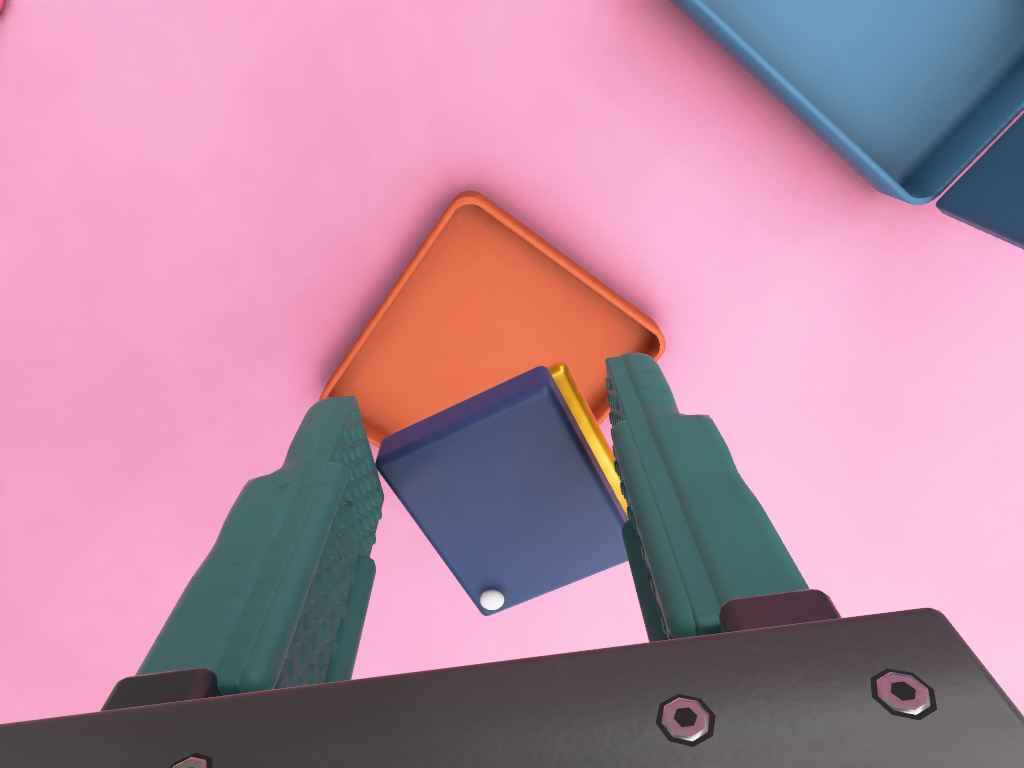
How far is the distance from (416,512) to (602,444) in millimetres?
47

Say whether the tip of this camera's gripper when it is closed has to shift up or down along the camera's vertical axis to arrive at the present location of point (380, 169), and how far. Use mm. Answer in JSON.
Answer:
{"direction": "up", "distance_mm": 105}

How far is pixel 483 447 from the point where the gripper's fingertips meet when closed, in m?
0.005

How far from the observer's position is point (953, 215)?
0.271 metres

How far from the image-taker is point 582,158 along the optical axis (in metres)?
0.300

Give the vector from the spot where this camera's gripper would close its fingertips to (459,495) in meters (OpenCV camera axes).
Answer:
(-0.007, 0.015, 0.003)

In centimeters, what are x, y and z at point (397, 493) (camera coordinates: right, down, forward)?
(-2.6, 2.5, 15.6)

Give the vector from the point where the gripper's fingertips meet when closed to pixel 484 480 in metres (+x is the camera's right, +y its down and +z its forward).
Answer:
(-0.001, 0.011, 0.001)

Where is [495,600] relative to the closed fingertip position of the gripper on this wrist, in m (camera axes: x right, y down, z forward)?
(0.001, 0.043, 0.014)

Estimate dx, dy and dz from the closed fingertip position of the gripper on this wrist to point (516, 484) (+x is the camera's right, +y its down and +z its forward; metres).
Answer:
(0.006, 0.012, 0.002)

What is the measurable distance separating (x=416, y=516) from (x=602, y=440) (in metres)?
0.047

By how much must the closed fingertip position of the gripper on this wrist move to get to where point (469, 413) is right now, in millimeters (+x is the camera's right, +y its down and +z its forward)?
(-4, -4, -3)

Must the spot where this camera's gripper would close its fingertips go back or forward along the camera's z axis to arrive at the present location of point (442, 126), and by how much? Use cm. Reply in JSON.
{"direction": "forward", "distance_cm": 14.0}

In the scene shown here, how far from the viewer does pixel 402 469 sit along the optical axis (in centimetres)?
15.2

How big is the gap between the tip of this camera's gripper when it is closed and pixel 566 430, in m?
0.017

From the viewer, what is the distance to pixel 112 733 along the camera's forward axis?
6.4 centimetres

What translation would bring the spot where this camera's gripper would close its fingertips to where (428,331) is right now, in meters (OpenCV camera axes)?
(-0.035, -0.036, 0.177)

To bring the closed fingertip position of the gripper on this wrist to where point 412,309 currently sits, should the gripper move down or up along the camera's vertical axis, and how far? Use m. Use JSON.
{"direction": "up", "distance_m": 0.046}

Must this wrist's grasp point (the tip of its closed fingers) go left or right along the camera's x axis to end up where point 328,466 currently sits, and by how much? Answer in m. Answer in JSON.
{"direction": "left", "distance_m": 0.028}

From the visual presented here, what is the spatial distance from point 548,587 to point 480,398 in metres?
0.053
